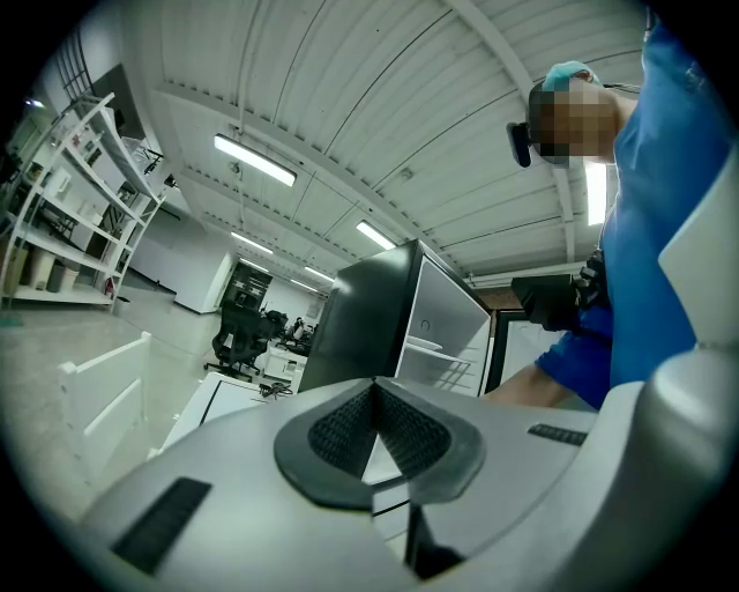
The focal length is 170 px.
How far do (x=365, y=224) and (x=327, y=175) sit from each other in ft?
2.603

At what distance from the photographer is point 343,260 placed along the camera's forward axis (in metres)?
4.207

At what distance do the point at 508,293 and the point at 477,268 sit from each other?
766 mm

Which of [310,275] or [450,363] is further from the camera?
[310,275]

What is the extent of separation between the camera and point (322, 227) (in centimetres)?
325.1

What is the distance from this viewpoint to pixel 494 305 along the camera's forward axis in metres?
2.615

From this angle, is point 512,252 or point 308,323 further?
point 308,323

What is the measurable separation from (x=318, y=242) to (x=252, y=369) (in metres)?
2.795

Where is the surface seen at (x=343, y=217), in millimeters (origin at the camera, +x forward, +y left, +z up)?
(2821, 465, 1300)

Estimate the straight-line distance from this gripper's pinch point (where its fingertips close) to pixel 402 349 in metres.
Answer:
0.159

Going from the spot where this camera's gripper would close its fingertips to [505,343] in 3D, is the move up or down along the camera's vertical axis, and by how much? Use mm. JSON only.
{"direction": "down", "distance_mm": 91}

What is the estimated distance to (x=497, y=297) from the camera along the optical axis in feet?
8.656

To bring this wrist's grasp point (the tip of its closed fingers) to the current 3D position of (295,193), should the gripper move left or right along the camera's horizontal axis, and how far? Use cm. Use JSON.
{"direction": "left", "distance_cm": 124.0}

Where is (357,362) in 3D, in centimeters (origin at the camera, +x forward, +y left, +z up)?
(29.6, 2.4, -12.2)

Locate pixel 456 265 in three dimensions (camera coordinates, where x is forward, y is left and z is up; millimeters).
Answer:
(3124, -1646, 549)

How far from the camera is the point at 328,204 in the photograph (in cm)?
257.2

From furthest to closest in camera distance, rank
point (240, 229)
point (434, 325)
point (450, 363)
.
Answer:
point (240, 229), point (434, 325), point (450, 363)

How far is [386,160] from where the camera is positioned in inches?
64.17

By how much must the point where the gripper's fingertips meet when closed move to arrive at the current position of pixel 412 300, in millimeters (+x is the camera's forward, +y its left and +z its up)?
(169, -60, 43)

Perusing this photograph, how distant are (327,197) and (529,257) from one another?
3.337 m

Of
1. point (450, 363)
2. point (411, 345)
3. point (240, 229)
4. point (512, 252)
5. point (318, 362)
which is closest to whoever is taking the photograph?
point (411, 345)

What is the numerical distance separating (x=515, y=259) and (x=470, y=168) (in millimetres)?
1849

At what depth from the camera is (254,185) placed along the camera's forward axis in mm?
2415

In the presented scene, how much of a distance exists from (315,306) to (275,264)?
1.780 metres

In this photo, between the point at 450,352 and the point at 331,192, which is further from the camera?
the point at 331,192

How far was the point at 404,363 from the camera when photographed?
1.782 feet

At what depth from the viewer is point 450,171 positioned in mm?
1528
